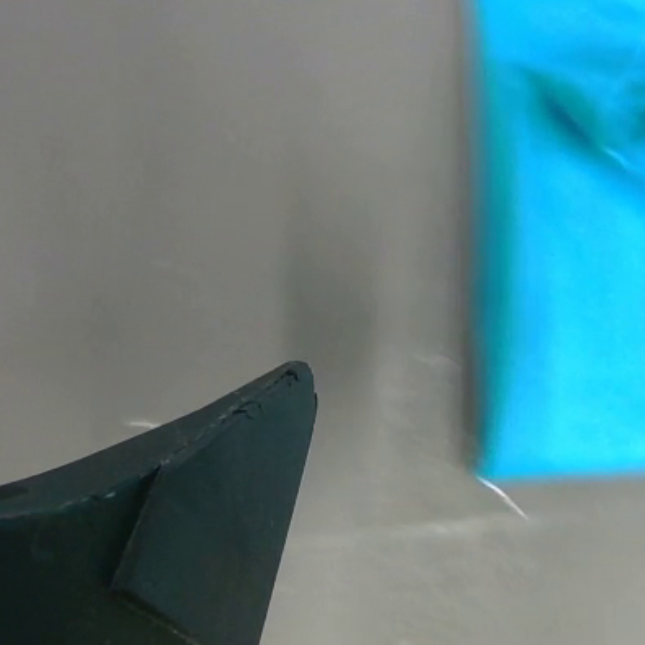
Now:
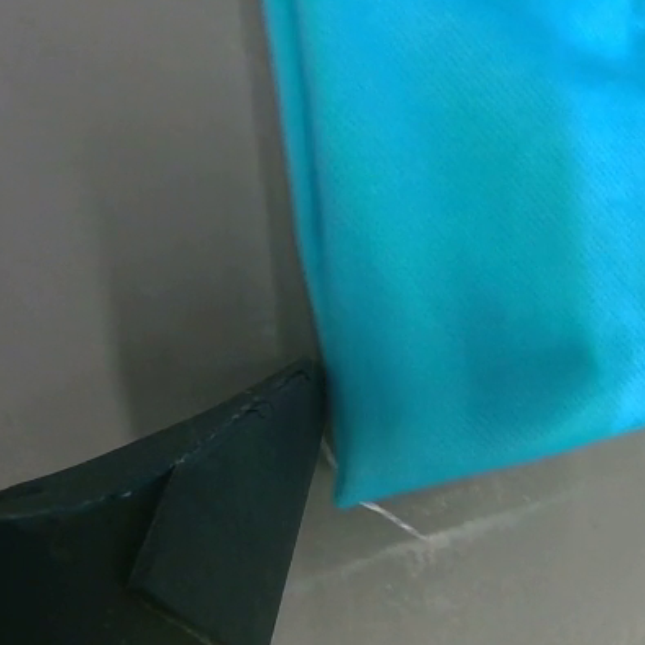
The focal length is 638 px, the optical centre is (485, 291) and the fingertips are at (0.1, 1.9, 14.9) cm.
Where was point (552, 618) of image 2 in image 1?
[602, 597]
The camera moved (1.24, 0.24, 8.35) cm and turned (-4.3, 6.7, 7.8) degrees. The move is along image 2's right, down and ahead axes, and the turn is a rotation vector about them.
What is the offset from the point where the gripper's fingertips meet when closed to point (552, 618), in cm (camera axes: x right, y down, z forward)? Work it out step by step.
Same point in image 1: (602, 597)
Lens distortion: small
Without the rotation = (602, 597) rotated by (4.3, -6.7, -7.8) degrees = (559, 523)
Shift in y = 523 - 618 = -95 px
Pixels from centre = 523 - 291 = 232 px
Depth = (focal length * move down - pixels from centre * move ahead) / shift = (638 * 0.24 - 232 * 8.35) / (-95) = (153.12 - 1937.2) / (-95) = -1784.08 / (-95) = 18.8 cm
Right of the camera = (x - centre x) * depth / focal length = (552 - 485) * 18.8 / 638 = 2.0 cm
Down from the camera = (y - centre y) * depth / focal length = (618 - 291) * 18.8 / 638 = 9.6 cm
Offset = (right, down, depth) - fingertips = (2.0, 9.6, 18.8) - (0.1, 1.9, 14.9) = (1.9, 7.7, 3.9) cm
If I closed now, would that point be between the fingertips? no
